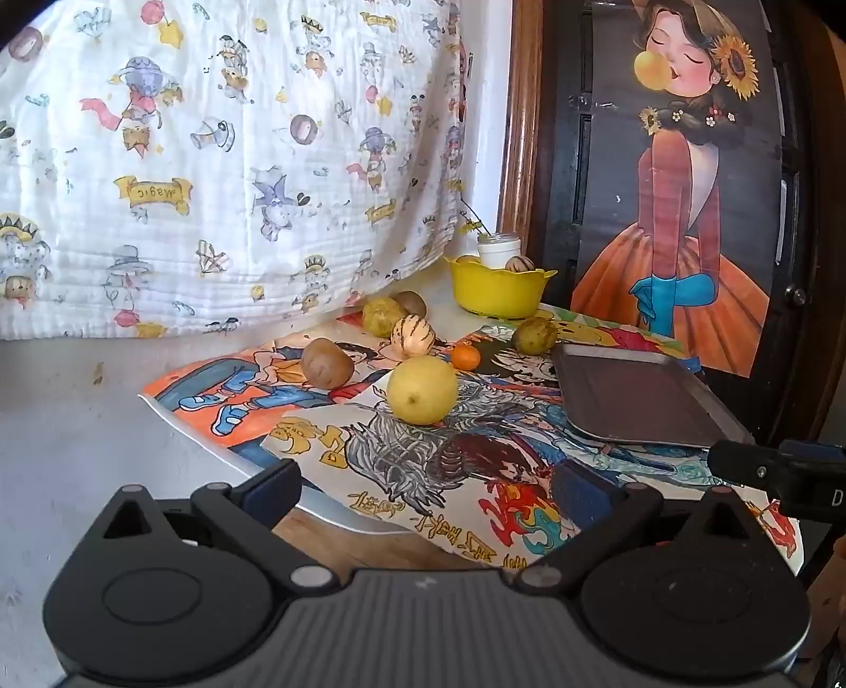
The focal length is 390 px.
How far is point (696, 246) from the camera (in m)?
0.827
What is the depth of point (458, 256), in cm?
79.6
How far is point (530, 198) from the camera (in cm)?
79.3
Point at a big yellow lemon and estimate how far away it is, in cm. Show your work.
Location: (424, 383)
Edge pixels: (386, 390), (457, 390)
Apparent size = 457 - 386 = 71 px
Physical size: about 5.4 cm
Depth = focal length * physical size / apparent size = 390 * 5.4 / 71 = 29.7 cm
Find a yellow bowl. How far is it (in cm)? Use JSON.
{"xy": [503, 295], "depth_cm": 67.0}
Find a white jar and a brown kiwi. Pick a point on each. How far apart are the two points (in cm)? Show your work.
White jar: at (497, 249), depth: about 67.3 cm
Brown kiwi: at (327, 369), depth: about 33.6 cm
Gap across the image: about 30.2 cm
Depth gap = 67.3 - 33.6 = 33.7 cm
Distance = sqrt(gap across the image^2 + depth gap^2) = sqrt(30.2^2 + 33.7^2) = 45.3 cm
